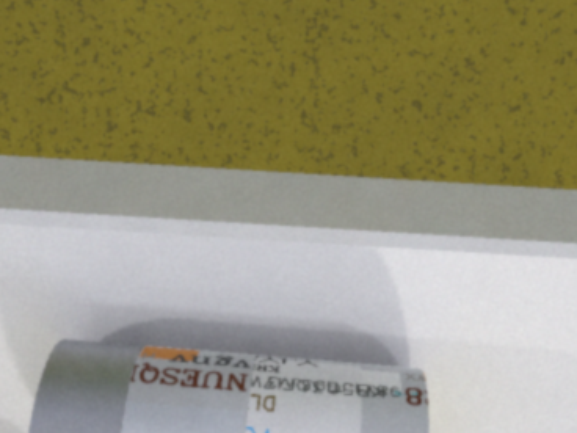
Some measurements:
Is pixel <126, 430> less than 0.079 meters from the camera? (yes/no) no
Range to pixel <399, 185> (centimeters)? 19.4 centimeters
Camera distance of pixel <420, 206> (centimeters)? 18.5 centimeters
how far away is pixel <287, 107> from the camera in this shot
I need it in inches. 32.6 inches
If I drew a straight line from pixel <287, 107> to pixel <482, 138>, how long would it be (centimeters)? 16.1 centimeters
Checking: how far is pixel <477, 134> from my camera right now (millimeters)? 829 millimeters
